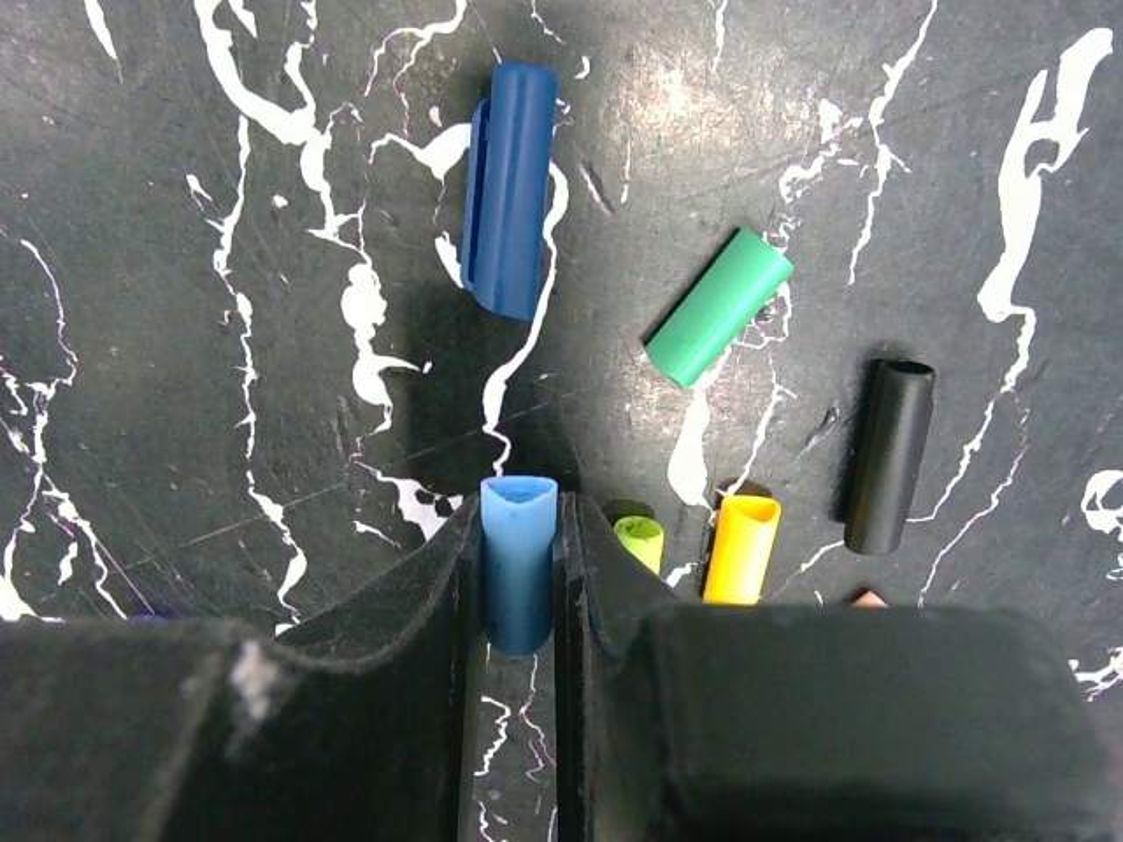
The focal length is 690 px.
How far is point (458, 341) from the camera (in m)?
0.137
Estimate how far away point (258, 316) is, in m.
0.133
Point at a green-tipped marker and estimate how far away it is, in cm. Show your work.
Location: (750, 271)
Endpoints: (665, 374), (769, 246)
Span in the image = √((769 - 665)² + (374 - 246)²) = 165 px
True span ≈ 3.0 cm
Distance = focal length · true span / span in the image = 690 · 3.0 / 165 = 12.5 cm
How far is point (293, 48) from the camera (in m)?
0.115
